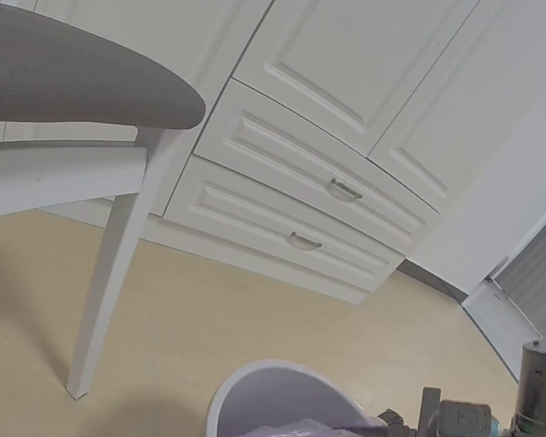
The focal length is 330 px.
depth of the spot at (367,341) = 40 inches
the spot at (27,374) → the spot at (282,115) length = 27 inches
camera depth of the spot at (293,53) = 27 inches
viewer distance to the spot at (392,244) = 42 inches
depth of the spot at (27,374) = 14 inches
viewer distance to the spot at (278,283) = 40 inches
